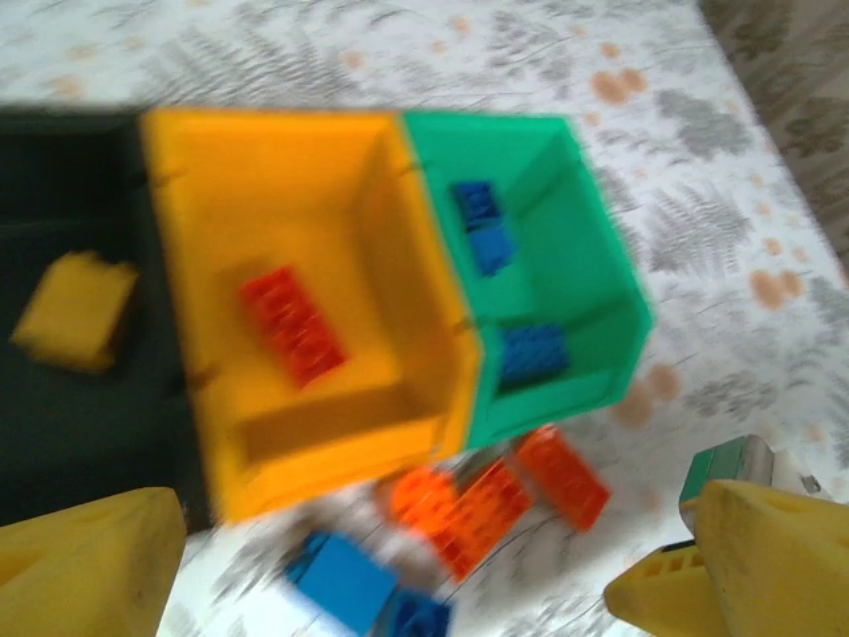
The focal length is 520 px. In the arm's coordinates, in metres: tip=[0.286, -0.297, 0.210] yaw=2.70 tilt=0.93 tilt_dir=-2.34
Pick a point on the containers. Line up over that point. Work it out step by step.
Containers: at (285, 431)
Spot straight below the gripper: (285, 532)
Offset right in the picture ≈ -0.006 m
Offset up in the picture ≈ 0.048 m
Picture right, in the arm's axes = (cos(yaw), sin(yaw)) = (cos(2.70), sin(2.70)) = (-0.904, 0.427)
Picture up, in the arm's axes = (-sin(yaw), cos(yaw)) = (-0.427, -0.904)
Move = offset right × picture right + offset up × picture up = -0.006 × (-0.904, 0.427) + 0.048 × (-0.427, -0.904) = (-0.015, -0.046) m
New position = tip + move = (0.286, -0.297) + (-0.015, -0.046) = (0.271, -0.343) m
Length of the move = √((-0.015)² + (-0.046)²) = 0.048 m
Lined up before moving (within 0.02 m)? 0.048 ≥ 0.02, so no
